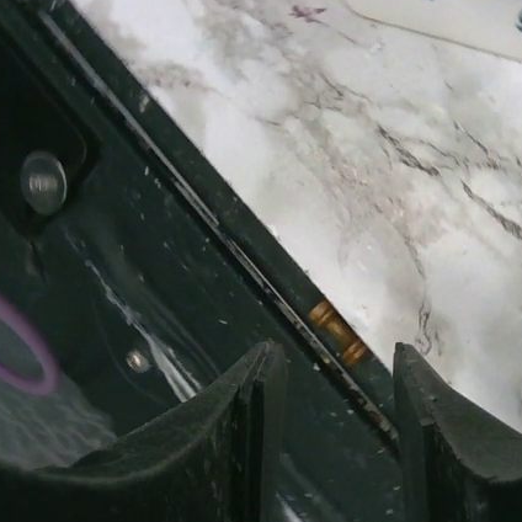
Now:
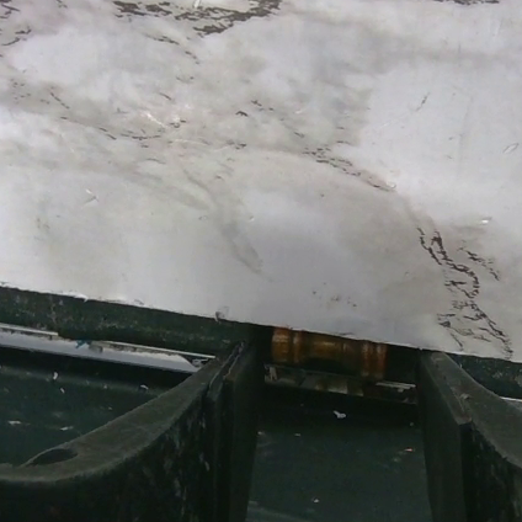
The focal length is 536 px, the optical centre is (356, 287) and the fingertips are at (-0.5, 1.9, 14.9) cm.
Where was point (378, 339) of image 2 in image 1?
[366, 341]
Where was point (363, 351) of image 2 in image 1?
[352, 346]
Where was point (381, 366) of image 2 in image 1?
[355, 357]
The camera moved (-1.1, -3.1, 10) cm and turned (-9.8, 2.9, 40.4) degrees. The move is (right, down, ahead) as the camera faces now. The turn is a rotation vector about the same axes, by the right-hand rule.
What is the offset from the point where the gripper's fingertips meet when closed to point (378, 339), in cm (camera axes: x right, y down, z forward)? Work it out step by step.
Same point in image 1: (366, 341)
Lens distortion: small
Without the rotation = (366, 341) rotated by (9.8, -2.9, -40.4) degrees = (342, 246)
Parallax in y = 246 - 339 = -93 px
Pixels from centre = 246 - 287 = -41 px
Depth = (focal length * move down - pixels from centre * move ahead) / parallax = (536 * (-3.1) - (-41) * 10) / (-93) = (-1661.6 - (-410)) / (-93) = -1251.6 / (-93) = 13.5 cm
Right of the camera = (x - centre x) * depth / focal length = (378 - 356) * 13.5 / 536 = 0.6 cm
Down from the camera = (y - centre y) * depth / focal length = (339 - 287) * 13.5 / 536 = 1.3 cm
From the fingertips = (right, down, depth) - fingertips = (0.6, 1.3, 13.5) - (-0.5, 1.9, 14.9) = (1.1, -0.6, -1.4) cm
Between the fingers? maybe
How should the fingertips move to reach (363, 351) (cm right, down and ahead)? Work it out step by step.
Same point in image 1: (352, 346)
Lens distortion: small
Without the rotation = (352, 346) rotated by (9.8, -2.9, -40.4) degrees = (335, 259)
Parallax in y = 259 - 351 = -92 px
Pixels from centre = 259 - 287 = -28 px
Depth = (focal length * move down - pixels from centre * move ahead) / parallax = (536 * (-3.1) - (-28) * 10) / (-92) = (-1661.6 - (-280)) / (-92) = -1381.6 / (-92) = 15.0 cm
Right of the camera = (x - centre x) * depth / focal length = (363 - 356) * 15.0 / 536 = 0.2 cm
Down from the camera = (y - centre y) * depth / focal length = (351 - 287) * 15.0 / 536 = 1.8 cm
From the fingertips = (right, down, depth) - fingertips = (0.2, 1.8, 15.0) - (-0.5, 1.9, 14.9) = (0.7, -0.1, 0.1) cm
Between the fingers? yes
